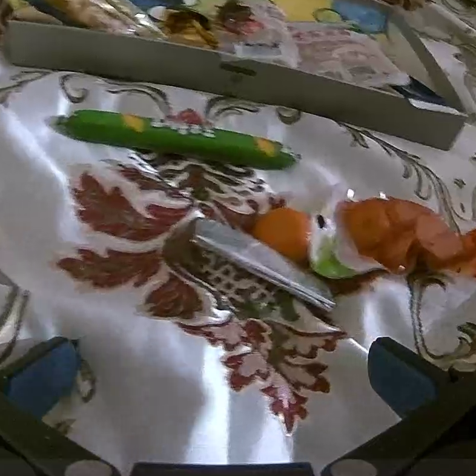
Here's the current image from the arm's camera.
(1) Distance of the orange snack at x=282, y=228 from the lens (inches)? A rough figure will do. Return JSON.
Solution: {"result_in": 9}
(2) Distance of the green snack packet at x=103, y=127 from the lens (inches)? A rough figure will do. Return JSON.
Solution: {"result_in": 10}
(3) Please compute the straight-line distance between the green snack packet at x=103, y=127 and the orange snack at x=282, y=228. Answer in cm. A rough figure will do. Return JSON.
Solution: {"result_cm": 11}
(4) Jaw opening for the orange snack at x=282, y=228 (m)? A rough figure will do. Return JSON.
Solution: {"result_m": 0.03}
